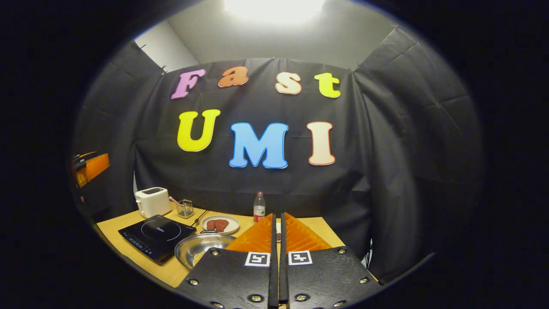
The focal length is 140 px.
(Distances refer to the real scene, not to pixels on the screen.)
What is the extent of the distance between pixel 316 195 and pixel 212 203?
64.6 centimetres

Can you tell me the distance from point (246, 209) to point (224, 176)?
0.857ft

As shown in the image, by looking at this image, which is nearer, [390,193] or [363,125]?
[390,193]

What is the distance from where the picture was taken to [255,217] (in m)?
0.64

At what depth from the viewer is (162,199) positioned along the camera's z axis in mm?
547

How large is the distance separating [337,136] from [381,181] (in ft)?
1.39

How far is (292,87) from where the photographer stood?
2.857ft

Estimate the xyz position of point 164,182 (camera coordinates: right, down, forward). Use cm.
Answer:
(-79.9, 20.4, 73.9)

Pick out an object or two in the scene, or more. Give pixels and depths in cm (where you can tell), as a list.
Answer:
- metal pot (201, 247): 33.3 cm
- single wooden counter (126, 246)
- white toaster (152, 201)
- small wire holder (185, 208)
- induction cooktop (156, 231)

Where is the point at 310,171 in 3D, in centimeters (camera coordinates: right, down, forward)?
(20.6, 9.6, 79.3)

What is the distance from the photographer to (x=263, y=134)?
821 millimetres

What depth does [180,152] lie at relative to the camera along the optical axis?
30.65 inches

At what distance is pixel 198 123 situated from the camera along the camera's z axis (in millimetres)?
806

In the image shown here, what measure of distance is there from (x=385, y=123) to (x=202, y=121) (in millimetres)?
1195

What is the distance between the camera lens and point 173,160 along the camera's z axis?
76.7 cm

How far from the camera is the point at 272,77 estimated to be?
2.865ft
